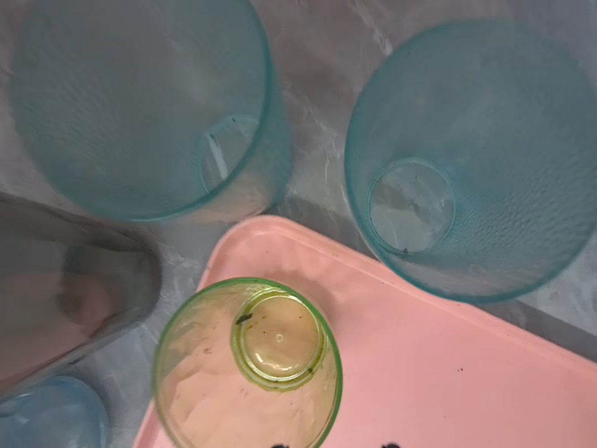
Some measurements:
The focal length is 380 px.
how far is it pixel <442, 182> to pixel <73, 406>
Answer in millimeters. Approximately 241 millimeters.
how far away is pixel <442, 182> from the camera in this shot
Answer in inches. Its depth is about 8.6 inches.
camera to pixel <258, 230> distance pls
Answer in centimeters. Somewhere near 22.5 centimeters.
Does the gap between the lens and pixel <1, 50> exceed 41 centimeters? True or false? False
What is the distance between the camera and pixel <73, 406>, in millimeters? Around 218 millimeters.
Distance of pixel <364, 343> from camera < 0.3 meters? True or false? True
